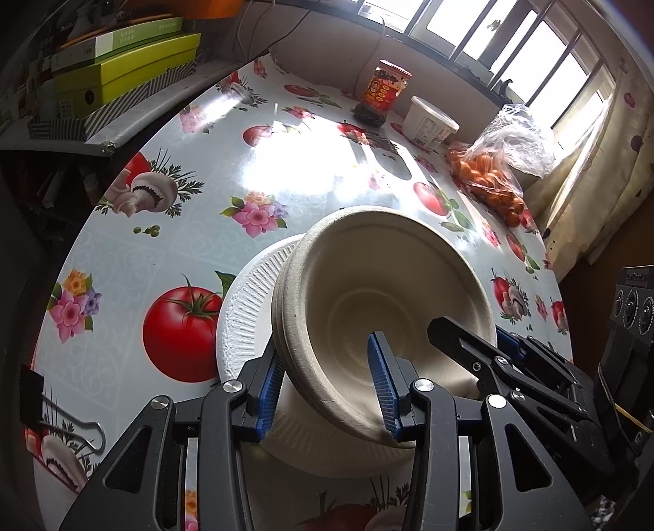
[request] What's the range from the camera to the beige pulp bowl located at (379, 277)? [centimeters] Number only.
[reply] 16.5
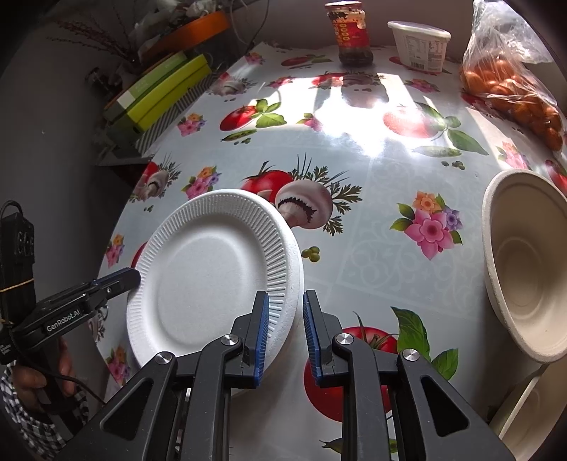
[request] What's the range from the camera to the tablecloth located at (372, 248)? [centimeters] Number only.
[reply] 14.7
